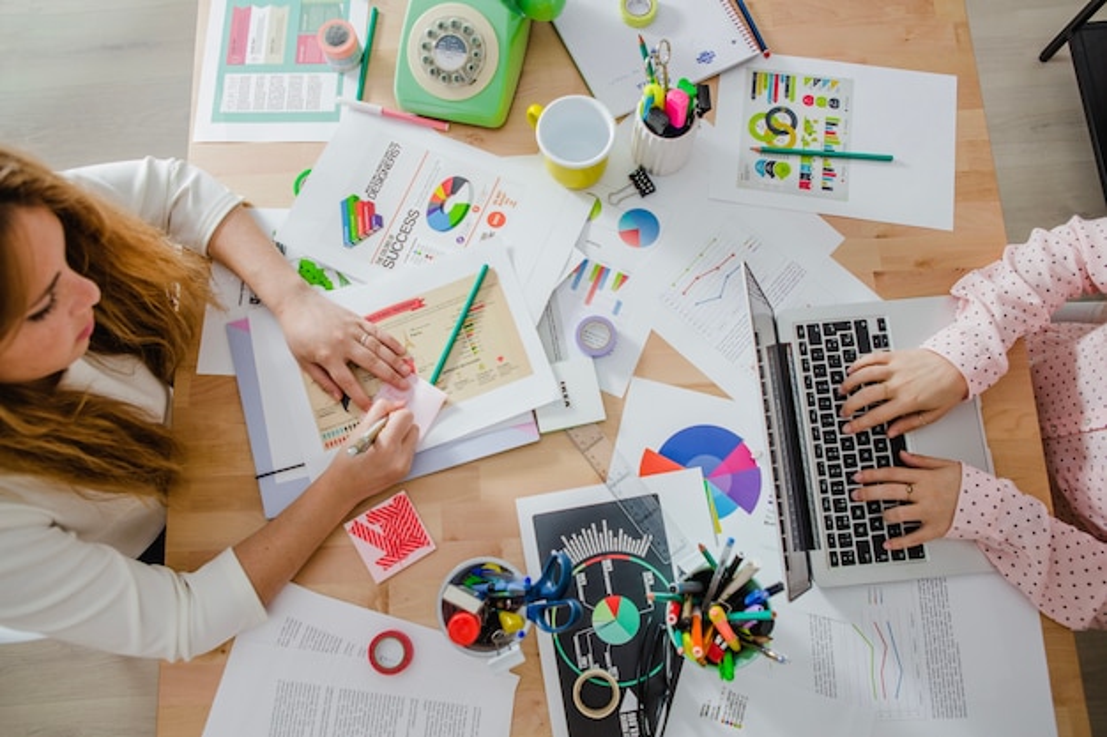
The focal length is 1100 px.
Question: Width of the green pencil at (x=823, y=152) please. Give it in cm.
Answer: 0.8 centimeters

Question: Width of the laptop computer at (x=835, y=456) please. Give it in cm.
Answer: 30.7 centimeters

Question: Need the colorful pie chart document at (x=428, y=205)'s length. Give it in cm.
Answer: 33.4 centimeters

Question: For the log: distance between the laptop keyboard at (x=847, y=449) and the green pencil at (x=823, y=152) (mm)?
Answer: 353 millimeters

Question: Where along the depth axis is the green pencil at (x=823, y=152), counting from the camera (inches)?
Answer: 51.1 inches

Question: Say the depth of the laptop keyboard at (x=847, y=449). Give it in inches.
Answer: 48.0 inches

